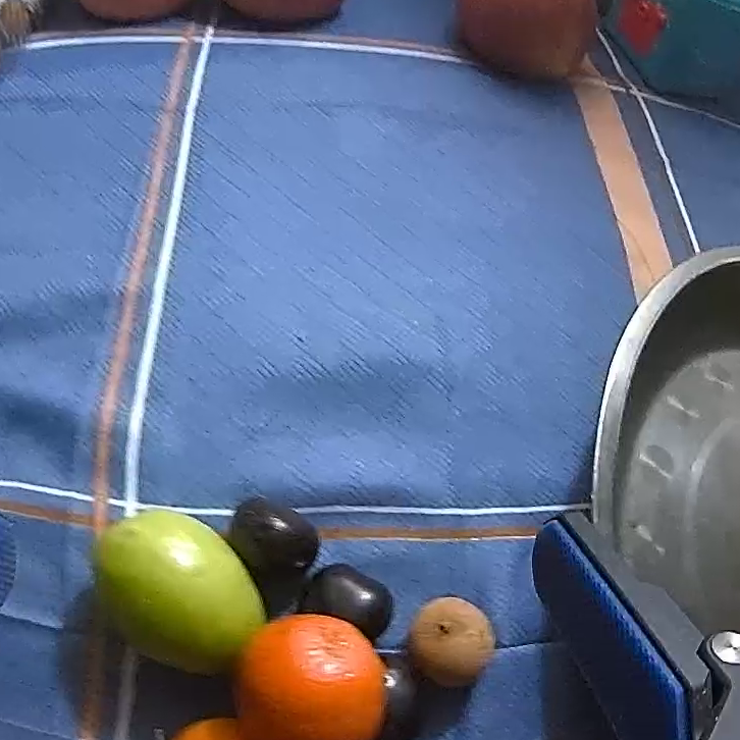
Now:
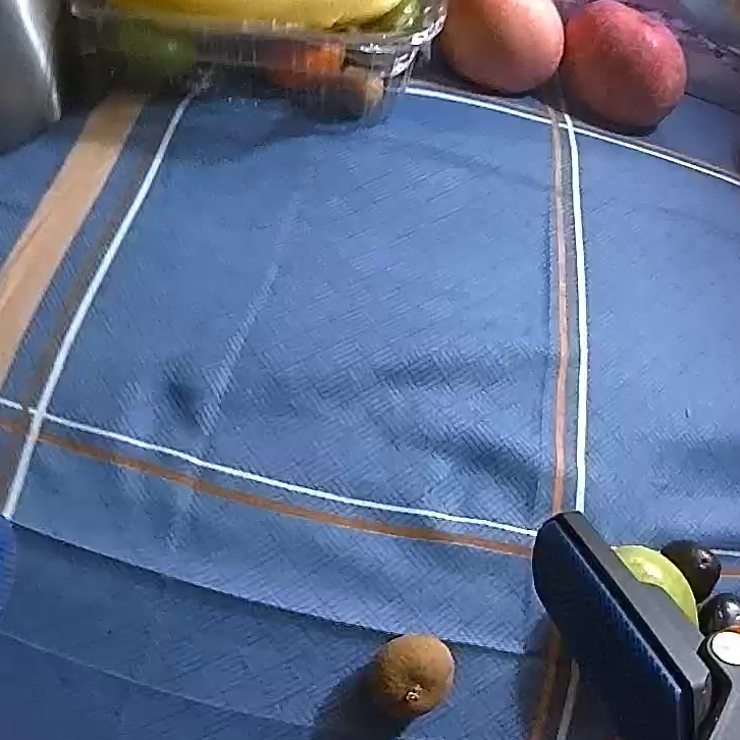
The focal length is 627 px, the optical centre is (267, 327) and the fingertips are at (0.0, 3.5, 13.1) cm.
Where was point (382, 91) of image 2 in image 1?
out of view
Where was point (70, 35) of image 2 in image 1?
out of view
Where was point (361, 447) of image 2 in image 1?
out of view
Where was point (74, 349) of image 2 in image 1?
out of view
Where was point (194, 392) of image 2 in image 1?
out of view
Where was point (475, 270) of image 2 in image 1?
[50, 216]
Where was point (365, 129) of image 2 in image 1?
out of view
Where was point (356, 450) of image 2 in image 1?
out of view
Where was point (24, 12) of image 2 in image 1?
out of view
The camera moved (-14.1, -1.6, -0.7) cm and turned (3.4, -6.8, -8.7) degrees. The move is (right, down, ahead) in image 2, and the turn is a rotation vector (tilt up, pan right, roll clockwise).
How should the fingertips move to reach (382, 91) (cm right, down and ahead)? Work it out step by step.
Same point in image 1: out of view, so can't triangulate
Estimated depth ≈ 29.6 cm
Right of the camera ≈ 5.8 cm
Down from the camera ≈ -11.9 cm
From the fingertips = (right, down, depth) - fingertips = (5.8, -11.9, 29.6) - (0.0, 3.5, 13.1) = (5.8, -15.4, 16.5) cm
Is that point where the fingertips would close? no
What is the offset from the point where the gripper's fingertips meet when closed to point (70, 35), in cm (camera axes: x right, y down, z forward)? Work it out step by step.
Same point in image 1: out of view, so can't triangulate
Estimated depth ≈ 29.3 cm
Right of the camera ≈ -10.4 cm
Down from the camera ≈ -15.5 cm
From the fingertips = (right, down, depth) - fingertips = (-10.4, -15.5, 29.3) - (0.0, 3.5, 13.1) = (-10.4, -19.0, 16.2) cm
Is that point where the fingertips would close? no
